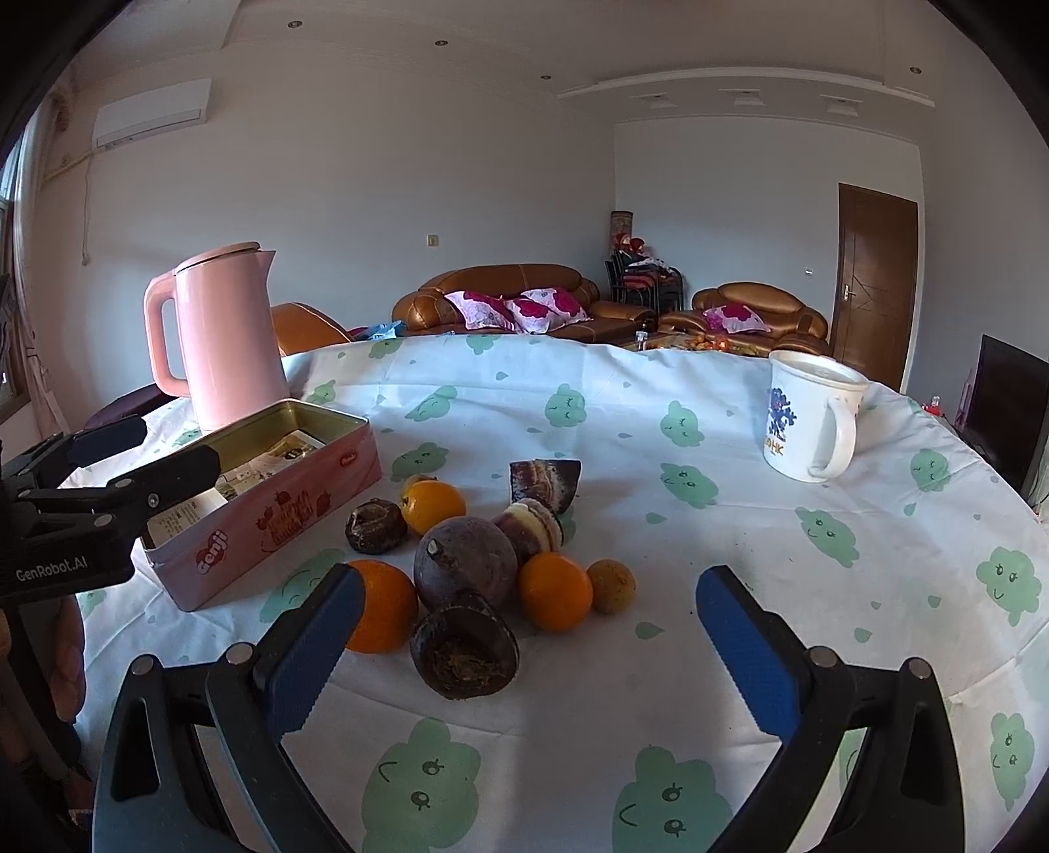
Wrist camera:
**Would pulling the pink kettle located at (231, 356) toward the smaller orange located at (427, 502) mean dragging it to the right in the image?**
yes

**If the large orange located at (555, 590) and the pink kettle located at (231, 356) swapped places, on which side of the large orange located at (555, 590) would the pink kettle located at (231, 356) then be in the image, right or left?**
right

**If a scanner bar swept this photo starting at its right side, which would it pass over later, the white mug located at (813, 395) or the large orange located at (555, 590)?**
the large orange

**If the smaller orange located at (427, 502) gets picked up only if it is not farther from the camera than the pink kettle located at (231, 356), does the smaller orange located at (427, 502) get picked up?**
yes

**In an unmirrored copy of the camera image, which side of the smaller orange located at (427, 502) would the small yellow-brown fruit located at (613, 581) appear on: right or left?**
right

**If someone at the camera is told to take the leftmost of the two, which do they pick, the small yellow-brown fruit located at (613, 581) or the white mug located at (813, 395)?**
the small yellow-brown fruit

